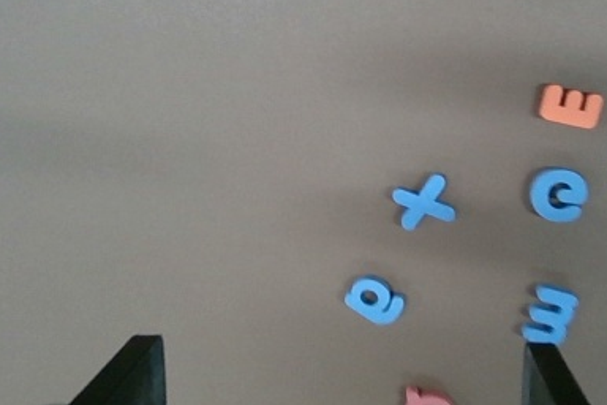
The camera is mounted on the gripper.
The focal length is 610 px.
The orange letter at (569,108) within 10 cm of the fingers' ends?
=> no
